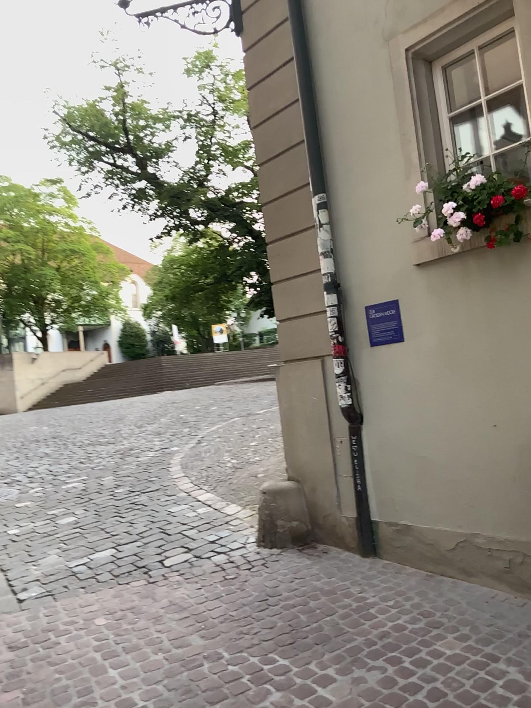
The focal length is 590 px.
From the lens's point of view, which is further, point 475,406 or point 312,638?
point 475,406

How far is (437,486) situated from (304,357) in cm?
137

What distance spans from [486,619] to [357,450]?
1.40m

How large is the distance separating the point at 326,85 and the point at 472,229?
5.32ft

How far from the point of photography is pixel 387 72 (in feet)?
12.3

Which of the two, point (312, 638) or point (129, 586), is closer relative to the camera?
point (312, 638)

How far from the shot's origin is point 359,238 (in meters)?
4.03

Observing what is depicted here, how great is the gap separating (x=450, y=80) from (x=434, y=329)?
5.25ft

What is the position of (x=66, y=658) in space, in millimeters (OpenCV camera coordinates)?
(-1025, 1569, 3020)

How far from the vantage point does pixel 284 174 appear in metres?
4.45

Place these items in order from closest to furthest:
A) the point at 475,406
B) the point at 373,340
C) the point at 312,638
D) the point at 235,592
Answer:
the point at 312,638
the point at 475,406
the point at 235,592
the point at 373,340

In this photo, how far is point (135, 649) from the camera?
9.98 ft

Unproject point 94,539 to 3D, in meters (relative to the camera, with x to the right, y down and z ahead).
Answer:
(-1.42, 1.55, 4.87)

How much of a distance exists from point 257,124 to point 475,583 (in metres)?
3.68

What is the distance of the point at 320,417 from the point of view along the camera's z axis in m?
4.36

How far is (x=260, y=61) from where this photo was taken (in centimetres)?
466

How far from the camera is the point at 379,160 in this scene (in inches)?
152

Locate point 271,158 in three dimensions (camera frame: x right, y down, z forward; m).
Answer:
(0.04, -1.53, 4.65)

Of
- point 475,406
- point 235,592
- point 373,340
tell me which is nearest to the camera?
point 475,406

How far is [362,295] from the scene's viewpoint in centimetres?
405

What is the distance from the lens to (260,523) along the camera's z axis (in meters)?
4.49

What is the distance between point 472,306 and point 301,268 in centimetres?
141

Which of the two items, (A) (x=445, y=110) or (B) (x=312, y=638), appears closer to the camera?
(B) (x=312, y=638)
